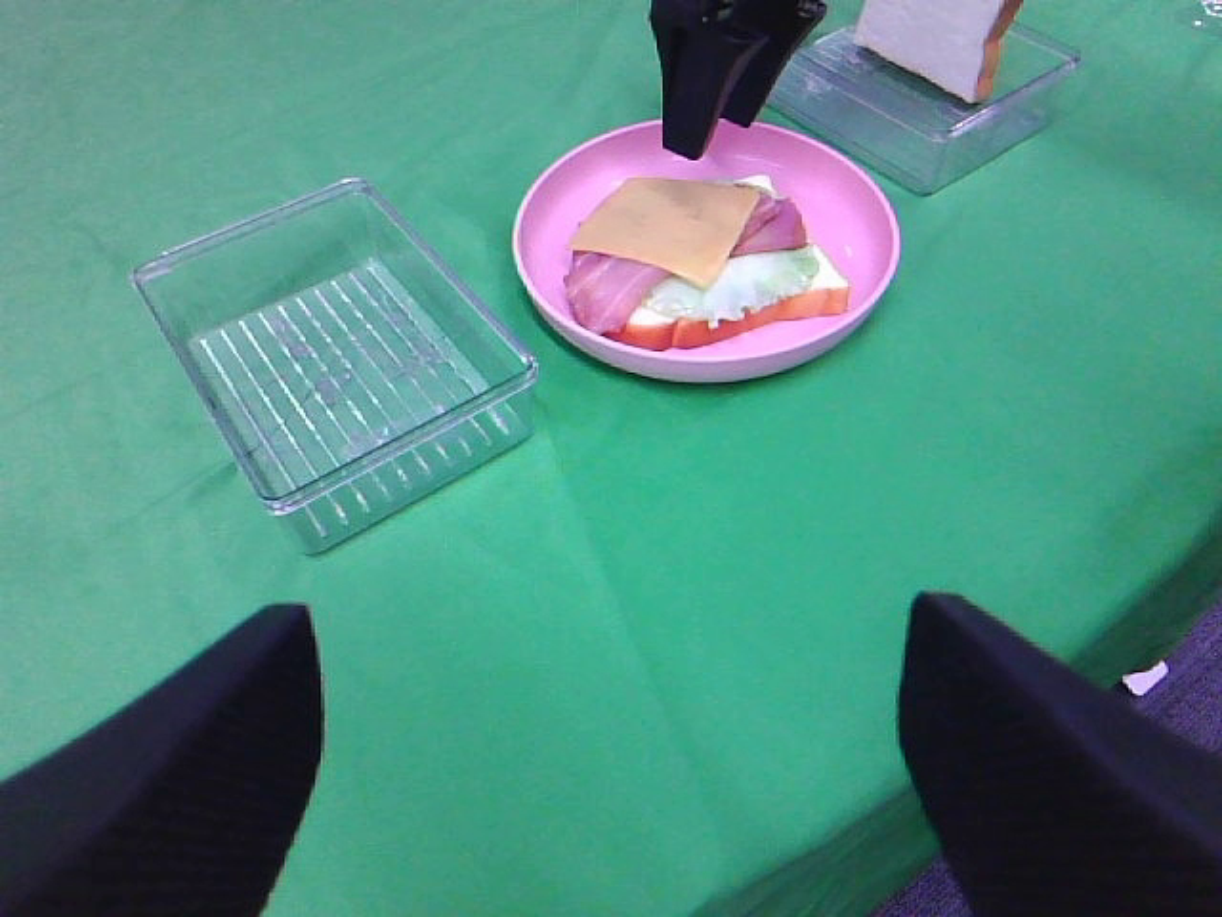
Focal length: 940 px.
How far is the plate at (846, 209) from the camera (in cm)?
50.2
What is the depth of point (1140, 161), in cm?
59.1
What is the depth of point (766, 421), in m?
0.465
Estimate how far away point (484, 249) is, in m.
0.559
